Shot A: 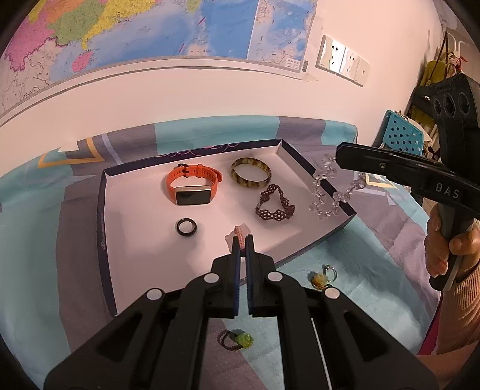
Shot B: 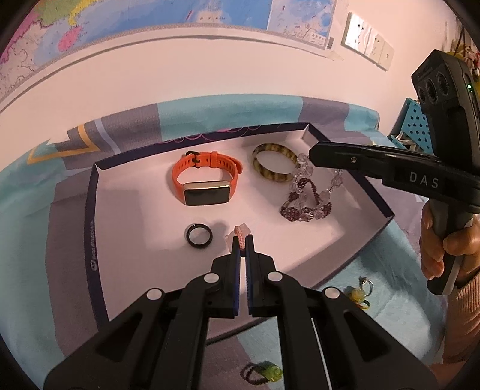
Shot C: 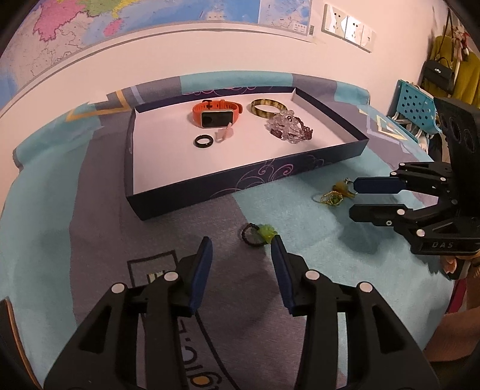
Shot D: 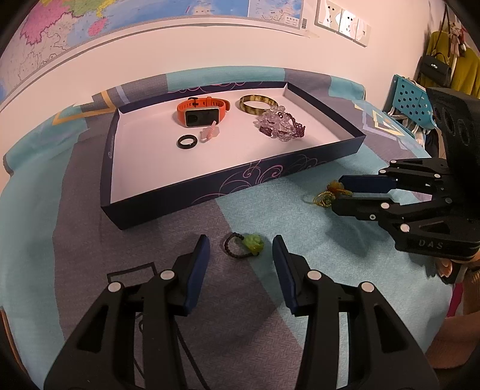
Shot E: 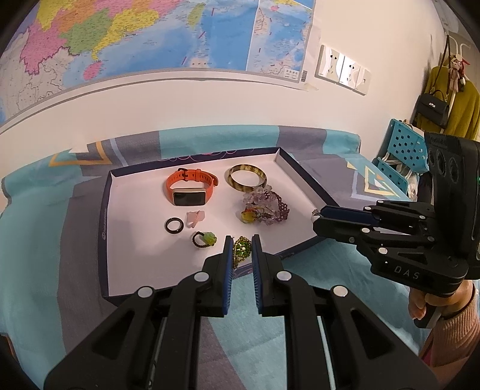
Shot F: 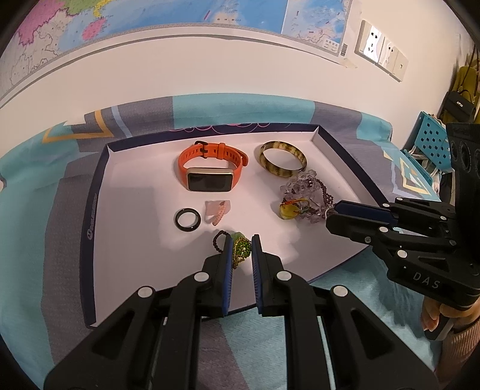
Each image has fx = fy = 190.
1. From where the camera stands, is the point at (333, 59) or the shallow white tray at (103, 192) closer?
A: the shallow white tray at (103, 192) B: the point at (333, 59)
A
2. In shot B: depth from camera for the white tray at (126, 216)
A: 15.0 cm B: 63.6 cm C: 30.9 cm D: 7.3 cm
A
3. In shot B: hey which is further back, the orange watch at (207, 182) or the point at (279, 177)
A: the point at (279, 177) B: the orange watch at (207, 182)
A
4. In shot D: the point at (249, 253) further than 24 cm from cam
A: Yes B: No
B
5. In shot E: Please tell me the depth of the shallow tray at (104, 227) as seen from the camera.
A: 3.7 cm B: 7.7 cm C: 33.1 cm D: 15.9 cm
D
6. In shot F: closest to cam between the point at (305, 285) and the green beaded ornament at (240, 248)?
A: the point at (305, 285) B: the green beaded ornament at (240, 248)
A
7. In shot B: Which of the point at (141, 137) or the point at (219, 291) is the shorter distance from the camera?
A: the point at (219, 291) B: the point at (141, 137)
A
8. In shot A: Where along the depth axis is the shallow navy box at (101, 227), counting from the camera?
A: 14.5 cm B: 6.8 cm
A
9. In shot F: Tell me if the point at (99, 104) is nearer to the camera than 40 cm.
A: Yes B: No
A
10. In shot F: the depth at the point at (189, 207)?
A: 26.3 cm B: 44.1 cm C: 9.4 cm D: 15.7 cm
D
